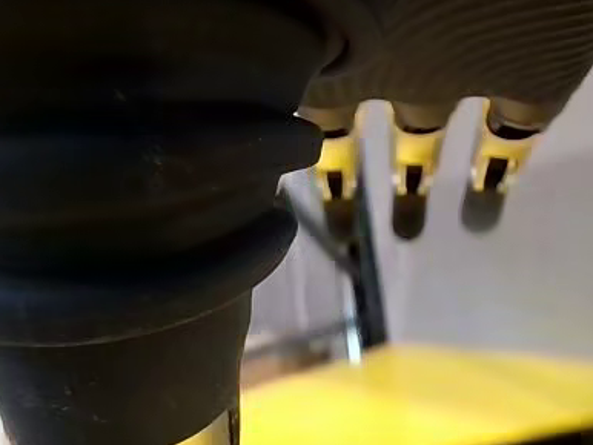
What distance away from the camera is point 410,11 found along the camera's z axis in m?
0.07

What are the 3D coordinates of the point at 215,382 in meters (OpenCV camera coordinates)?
(-0.012, 0.025, 0.072)

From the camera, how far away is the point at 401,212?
0.559 ft

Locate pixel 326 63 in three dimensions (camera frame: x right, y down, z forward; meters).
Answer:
(0.005, -0.023, 0.071)

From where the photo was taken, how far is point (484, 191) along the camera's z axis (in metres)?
0.15

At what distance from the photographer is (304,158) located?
6.7 centimetres

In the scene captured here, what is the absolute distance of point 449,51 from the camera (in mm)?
78

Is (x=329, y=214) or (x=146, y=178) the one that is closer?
(x=146, y=178)

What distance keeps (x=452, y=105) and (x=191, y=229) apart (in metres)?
0.07

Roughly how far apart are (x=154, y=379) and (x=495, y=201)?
0.411 ft

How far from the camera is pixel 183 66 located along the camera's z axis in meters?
0.05

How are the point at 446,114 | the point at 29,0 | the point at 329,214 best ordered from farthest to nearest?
the point at 329,214, the point at 446,114, the point at 29,0

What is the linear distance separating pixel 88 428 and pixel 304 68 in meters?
0.06

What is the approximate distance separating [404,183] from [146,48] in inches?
4.81

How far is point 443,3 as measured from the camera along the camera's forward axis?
68 millimetres

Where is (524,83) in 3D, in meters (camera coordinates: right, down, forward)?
(0.041, -0.025, 0.082)

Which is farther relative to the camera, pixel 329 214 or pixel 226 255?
pixel 329 214

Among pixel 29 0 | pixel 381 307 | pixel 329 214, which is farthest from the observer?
pixel 381 307

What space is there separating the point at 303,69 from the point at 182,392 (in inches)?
1.92

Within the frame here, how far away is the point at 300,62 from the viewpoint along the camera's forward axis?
2.47 inches

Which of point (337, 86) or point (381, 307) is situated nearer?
point (337, 86)

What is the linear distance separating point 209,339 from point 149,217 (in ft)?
0.07

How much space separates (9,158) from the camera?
0.162 feet
